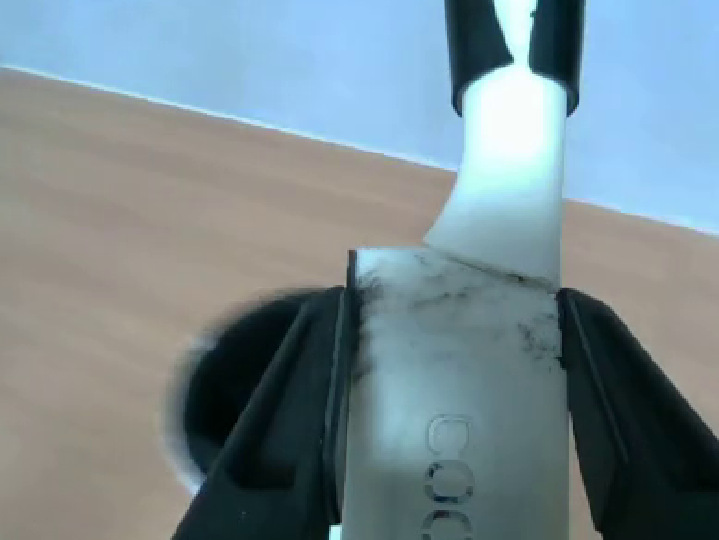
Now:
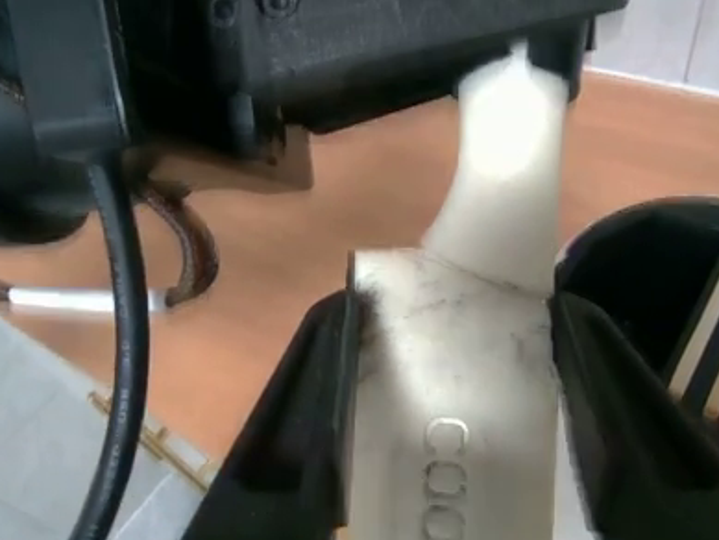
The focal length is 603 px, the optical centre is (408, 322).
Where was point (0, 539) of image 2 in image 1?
out of view
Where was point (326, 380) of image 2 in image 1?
on the gripper
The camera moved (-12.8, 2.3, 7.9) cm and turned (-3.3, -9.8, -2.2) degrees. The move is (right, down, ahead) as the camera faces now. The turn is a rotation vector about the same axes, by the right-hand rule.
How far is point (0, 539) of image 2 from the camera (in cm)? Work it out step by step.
In image 1: out of view, so can't triangulate
Estimated depth ≈ 101.6 cm
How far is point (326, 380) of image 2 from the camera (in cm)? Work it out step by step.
In image 1: it moves with the camera, so can't triangulate
Estimated depth ≈ 11.0 cm
